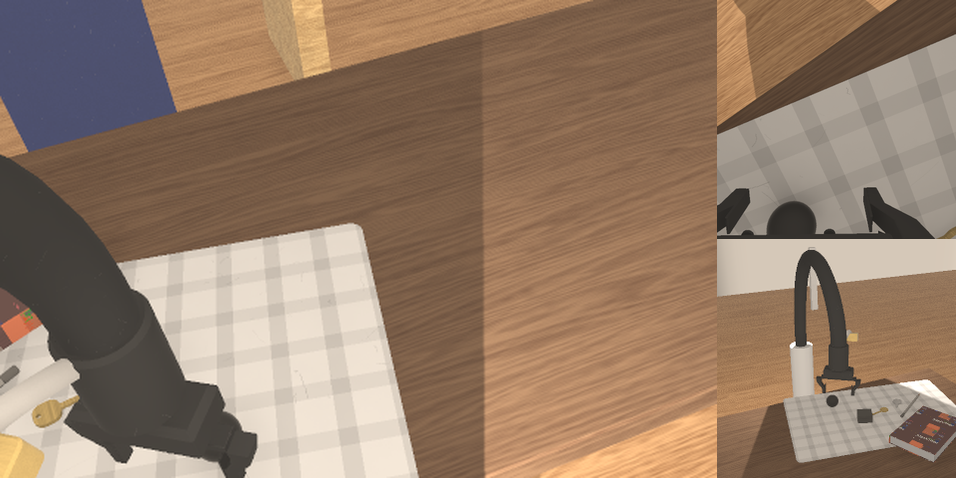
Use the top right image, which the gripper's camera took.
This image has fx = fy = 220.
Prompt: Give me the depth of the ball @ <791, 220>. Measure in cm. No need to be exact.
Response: approx. 15 cm

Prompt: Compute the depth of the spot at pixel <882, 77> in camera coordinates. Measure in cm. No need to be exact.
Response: approx. 16 cm

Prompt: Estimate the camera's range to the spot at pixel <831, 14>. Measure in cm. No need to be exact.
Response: approx. 77 cm

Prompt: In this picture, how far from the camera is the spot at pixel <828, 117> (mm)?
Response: approx. 162 mm

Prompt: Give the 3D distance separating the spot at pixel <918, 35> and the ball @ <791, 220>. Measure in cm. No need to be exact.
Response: approx. 15 cm

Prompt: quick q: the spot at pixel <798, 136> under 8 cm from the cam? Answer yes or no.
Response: no

